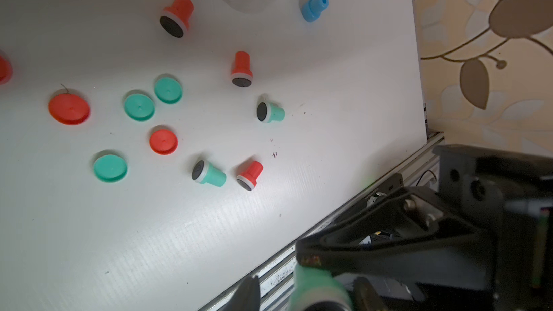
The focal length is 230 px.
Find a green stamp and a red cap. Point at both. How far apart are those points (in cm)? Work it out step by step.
Green stamp: pixel (316, 295), depth ≈ 8.4 cm
Red cap: pixel (164, 141), depth ≈ 25.0 cm
Gap in the image plane ≈ 17.5 cm
Depth gap = 25.0 − 8.4 = 16.6 cm
Total distance = √(gap in the image plane² + depth gap²) = √(17.5² + 16.6²) = 24.1 cm
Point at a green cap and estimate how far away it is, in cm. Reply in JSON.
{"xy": [139, 106], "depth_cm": 23.4}
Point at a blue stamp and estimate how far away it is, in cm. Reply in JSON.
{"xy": [313, 6], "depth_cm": 31.5}
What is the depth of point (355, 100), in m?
0.410
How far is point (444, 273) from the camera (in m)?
0.101
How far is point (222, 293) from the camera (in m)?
0.309
